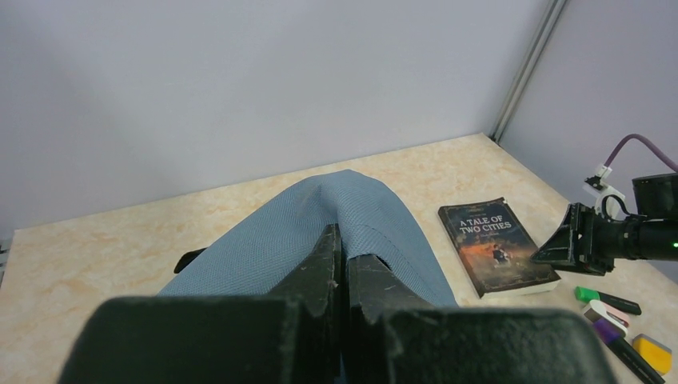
* **sensor-to-surface at (630,79) distance:** 719mm.
* **sensor-to-surface at (88,246) distance:** 591mm.
* **sensor-to-surface at (559,120) distance:** 871mm.
* **sensor-to-surface at (420,78) distance:** 786mm.
